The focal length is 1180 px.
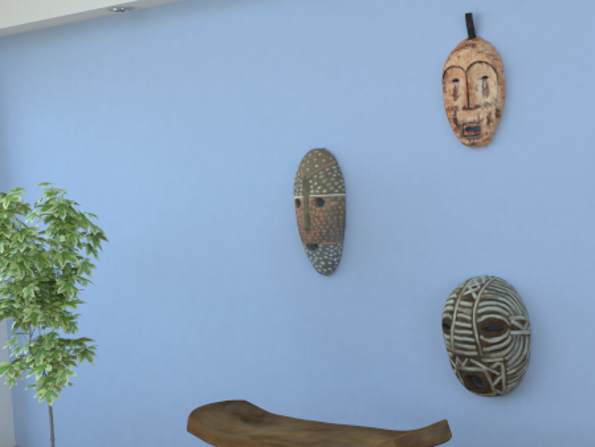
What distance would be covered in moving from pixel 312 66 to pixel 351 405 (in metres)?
1.43

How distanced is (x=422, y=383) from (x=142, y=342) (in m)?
1.63

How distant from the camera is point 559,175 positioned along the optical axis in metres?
4.24

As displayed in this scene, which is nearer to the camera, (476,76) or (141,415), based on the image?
(476,76)

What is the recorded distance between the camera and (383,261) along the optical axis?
479 cm

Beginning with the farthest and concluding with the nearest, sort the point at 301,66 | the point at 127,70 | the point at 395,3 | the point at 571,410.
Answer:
the point at 127,70
the point at 301,66
the point at 395,3
the point at 571,410

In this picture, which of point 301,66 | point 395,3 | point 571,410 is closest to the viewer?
point 571,410

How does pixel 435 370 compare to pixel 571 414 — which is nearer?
pixel 571 414

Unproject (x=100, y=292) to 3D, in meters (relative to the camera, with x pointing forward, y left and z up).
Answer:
(5.93, 0.98, -0.34)

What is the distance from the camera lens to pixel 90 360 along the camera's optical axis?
4.61m

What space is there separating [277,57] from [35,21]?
143 centimetres

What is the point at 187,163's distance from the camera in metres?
5.47

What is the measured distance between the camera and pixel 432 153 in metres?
4.59

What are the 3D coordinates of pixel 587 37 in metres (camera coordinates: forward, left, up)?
(4.13, -1.03, 0.66)

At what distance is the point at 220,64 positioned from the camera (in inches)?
208

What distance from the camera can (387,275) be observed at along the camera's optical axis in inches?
188

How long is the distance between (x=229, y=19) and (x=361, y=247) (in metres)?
1.21

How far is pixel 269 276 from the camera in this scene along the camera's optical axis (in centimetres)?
519

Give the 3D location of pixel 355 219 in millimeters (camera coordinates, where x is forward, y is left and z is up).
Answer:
(4861, -242, 17)

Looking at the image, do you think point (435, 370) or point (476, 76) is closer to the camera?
point (476, 76)

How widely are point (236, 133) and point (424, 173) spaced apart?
1.02 metres

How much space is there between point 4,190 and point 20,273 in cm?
213

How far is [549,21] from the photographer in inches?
166
